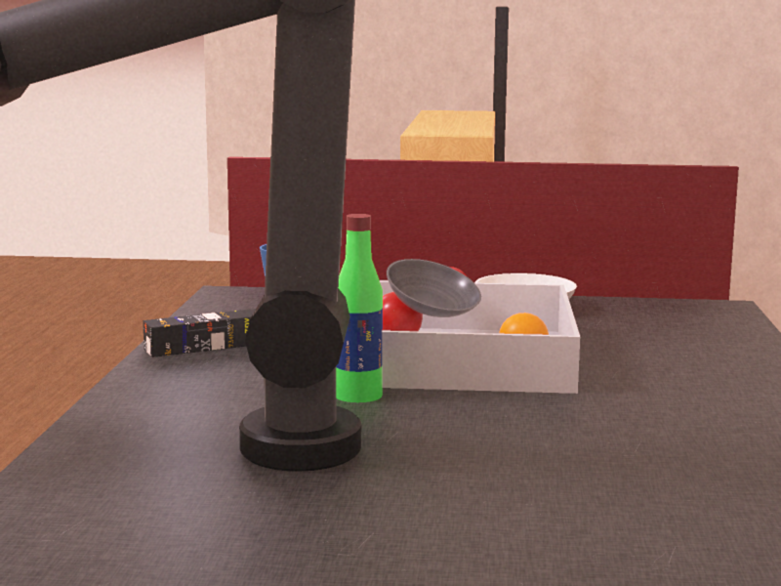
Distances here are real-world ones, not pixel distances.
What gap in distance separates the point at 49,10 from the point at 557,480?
2.327 ft

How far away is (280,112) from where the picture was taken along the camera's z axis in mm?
1225

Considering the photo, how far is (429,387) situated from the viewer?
5.101 ft

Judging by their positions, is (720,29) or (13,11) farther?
(720,29)

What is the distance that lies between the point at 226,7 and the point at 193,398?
0.53 m

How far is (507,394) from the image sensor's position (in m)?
1.54

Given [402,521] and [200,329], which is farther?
[200,329]

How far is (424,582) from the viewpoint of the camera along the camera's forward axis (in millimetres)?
1028

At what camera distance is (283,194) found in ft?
4.06

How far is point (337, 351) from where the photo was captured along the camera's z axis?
1.25 meters

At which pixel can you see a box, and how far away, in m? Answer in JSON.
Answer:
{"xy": [196, 332], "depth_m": 1.708}

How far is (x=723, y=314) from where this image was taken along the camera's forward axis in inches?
76.76

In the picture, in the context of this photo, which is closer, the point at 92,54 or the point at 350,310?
the point at 92,54

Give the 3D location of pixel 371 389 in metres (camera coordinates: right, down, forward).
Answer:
(-0.024, 0.120, 1.501)

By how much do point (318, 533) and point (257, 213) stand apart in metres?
1.31

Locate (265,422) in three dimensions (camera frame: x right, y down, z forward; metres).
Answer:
(-0.138, 0.142, 1.320)

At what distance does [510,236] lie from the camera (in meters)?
2.33

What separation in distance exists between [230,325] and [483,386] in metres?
0.40
